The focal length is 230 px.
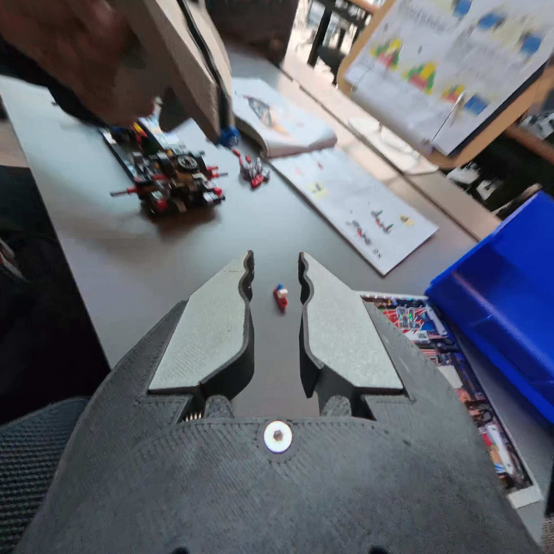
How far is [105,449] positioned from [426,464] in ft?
0.221

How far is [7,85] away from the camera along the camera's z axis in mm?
288

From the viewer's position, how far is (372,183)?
0.433 m

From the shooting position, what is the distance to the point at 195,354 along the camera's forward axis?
0.236 feet

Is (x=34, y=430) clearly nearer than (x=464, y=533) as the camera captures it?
No

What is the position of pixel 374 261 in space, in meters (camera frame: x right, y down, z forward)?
(0.132, -0.021, 0.315)

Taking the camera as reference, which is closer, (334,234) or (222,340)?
(222,340)

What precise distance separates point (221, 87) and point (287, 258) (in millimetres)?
173

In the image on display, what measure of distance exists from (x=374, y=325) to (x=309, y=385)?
3.1 centimetres

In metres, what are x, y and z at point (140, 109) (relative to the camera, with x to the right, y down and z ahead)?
(-0.101, -0.125, 0.173)

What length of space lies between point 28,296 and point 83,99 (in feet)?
0.651

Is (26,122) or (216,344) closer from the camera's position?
(216,344)

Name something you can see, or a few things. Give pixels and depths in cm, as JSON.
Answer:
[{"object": "table", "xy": [179, 245], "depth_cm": 23.8}]

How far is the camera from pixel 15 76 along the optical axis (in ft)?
0.580

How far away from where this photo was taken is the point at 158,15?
0.105 m

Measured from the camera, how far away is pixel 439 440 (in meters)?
0.053

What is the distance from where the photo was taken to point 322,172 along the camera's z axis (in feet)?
1.308

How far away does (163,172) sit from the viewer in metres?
0.231
